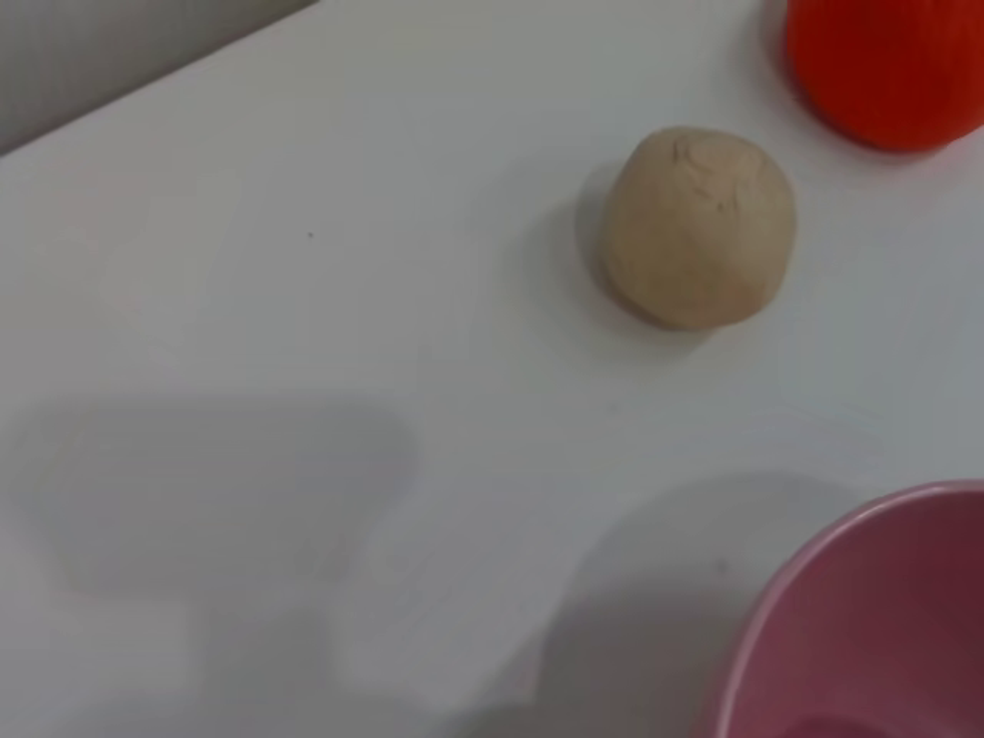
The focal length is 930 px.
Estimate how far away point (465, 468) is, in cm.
25.9
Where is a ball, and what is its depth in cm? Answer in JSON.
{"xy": [700, 229], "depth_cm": 25.8}
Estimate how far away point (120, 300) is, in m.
0.266
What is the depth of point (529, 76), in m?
0.329
